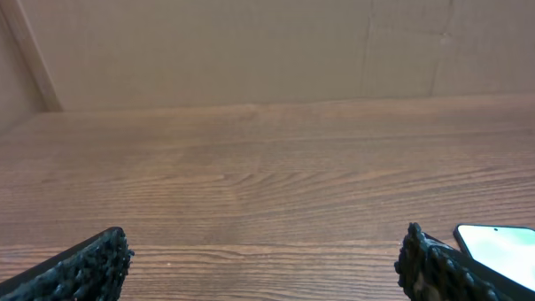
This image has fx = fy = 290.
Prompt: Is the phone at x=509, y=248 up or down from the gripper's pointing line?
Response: Down.

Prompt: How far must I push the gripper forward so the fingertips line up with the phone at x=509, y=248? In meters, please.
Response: Approx. 0.126 m.

